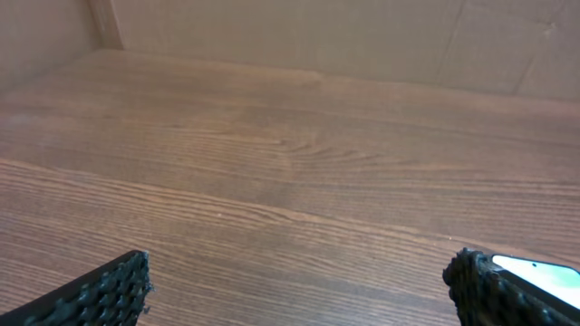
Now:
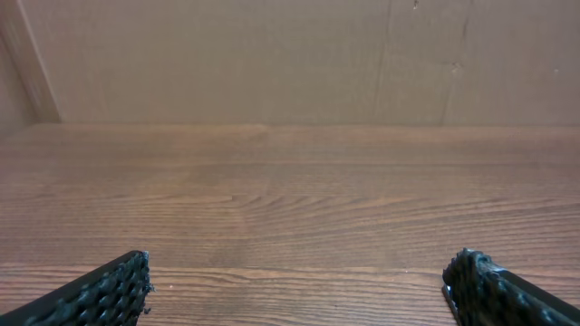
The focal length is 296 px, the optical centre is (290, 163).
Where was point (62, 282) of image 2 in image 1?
[126, 196]
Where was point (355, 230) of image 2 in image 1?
[402, 191]
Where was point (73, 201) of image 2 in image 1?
[135, 126]
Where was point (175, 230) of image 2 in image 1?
[225, 165]
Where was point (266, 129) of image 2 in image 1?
[320, 78]
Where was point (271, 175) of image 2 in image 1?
[321, 124]
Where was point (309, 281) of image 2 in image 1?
[350, 231]
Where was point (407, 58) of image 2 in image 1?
[491, 12]
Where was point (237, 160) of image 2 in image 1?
[288, 106]
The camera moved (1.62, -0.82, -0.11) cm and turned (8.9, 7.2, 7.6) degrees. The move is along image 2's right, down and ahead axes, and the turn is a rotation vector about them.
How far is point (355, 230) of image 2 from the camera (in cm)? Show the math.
Same point in image 1: (402, 191)
Lens distortion: small
With the camera's turn undone = (402, 191) rotated by (-8.9, -7.2, -7.6) degrees = (369, 224)
Parallax in x = 369 - 355 = 14 px
Pixels from centre = 369 - 290 = 79 px
Depth = (focal length * move right - pixels from centre * move ahead) / parallax = (296 * 1.62 - 79 * (-0.11)) / 14 = (479.52 - (-8.69)) / 14 = 488.21 / 14 = 34.9 cm
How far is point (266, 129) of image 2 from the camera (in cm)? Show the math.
Same point in image 1: (320, 78)
Lens distortion: small
With the camera's turn undone = (320, 78) rotated by (-8.9, -7.2, -7.6) degrees = (274, 125)
Parallax in x = 274 - 266 = 8 px, too small to triangulate
Depth by eye ~ 59.7 cm
